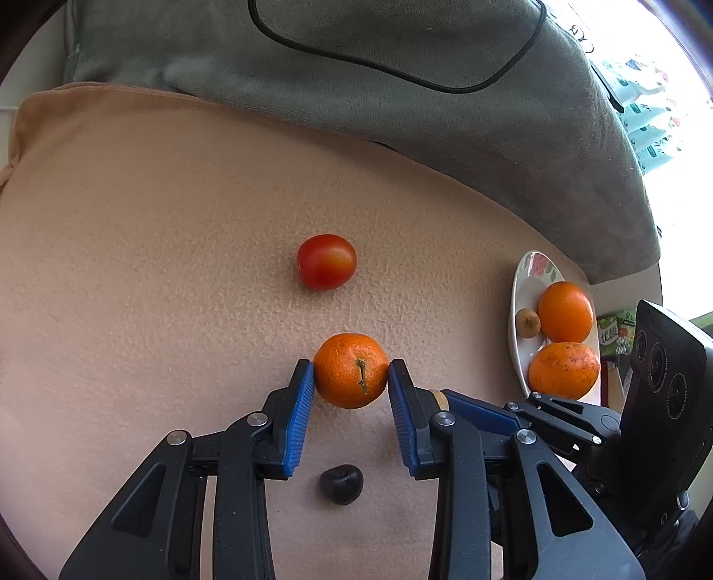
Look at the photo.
Say which is nearer to the lens: the mandarin @ (351, 370) or pixel (363, 499).
mandarin @ (351, 370)
At what distance from the camera does pixel (170, 139) appear in centimetres?
13.6
Estimate how far from the lens pixel (307, 304) is. (Unit: centimetres)
15.4
What's the 3D distance the mandarin @ (351, 370) to pixel (363, 499) in centimetres?
9.4
Find the distance between pixel (405, 165) and the camera. (Unit: centimetres)
21.6
In this picture, how far from the camera is pixel (143, 365) in centimetres?
10.7
please estimate depth for pixel (475, 368)
(Unit: centimetres)
19.5
what's the real distance pixel (143, 365) to pixel (170, 139)
(Unit: centimetres)
14.8
